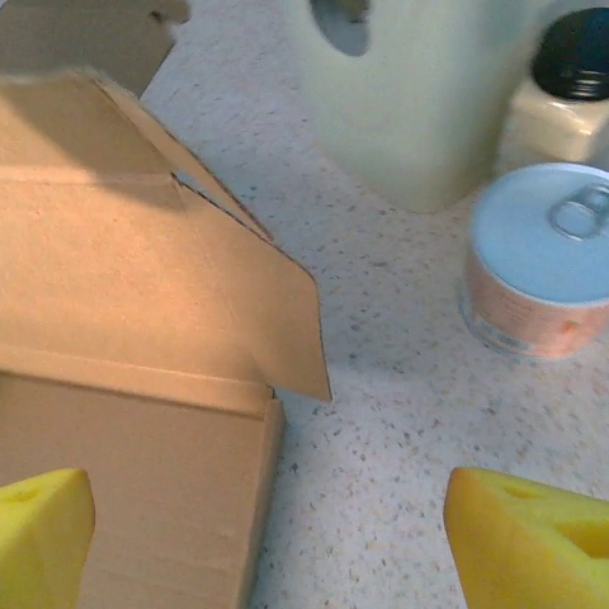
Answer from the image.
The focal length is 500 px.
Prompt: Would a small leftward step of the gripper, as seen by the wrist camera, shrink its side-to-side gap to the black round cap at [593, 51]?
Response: no

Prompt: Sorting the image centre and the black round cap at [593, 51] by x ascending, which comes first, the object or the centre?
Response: the centre

